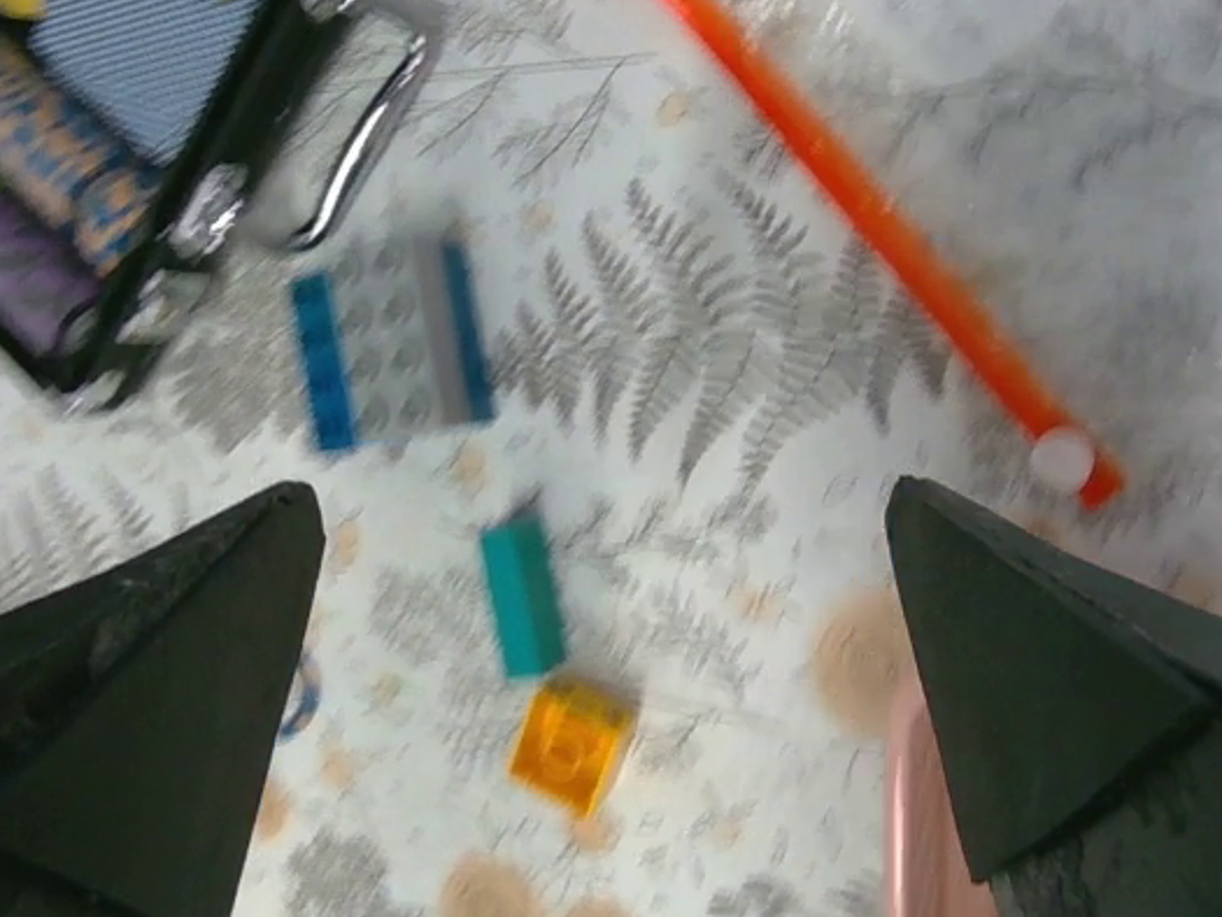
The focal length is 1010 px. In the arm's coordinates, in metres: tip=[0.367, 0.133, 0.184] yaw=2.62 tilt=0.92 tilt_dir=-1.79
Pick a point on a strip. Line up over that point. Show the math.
Strip: at (936, 289)
Spot straight below the gripper: (812, 428)
Offset right in the picture ≈ 0.037 m
Offset up in the picture ≈ 0.042 m
Picture right, in the arm's axes = (cos(yaw), sin(yaw)) = (cos(2.62), sin(2.62)) = (-0.867, 0.498)
Picture up, in the arm's axes = (-sin(yaw), cos(yaw)) = (-0.498, -0.867)
Move = offset right * picture right + offset up * picture up = 0.037 * (-0.867, 0.498) + 0.042 * (-0.498, -0.867) = (-0.053, -0.018) m
Target = tip + move = (0.367, 0.133) + (-0.053, -0.018) = (0.314, 0.115) m
Distance to move = sqrt((-0.053)^2 + (-0.018)^2) = 0.056 m
Lined up already (within 0.02 m)? 0.056 >= 0.02, so no
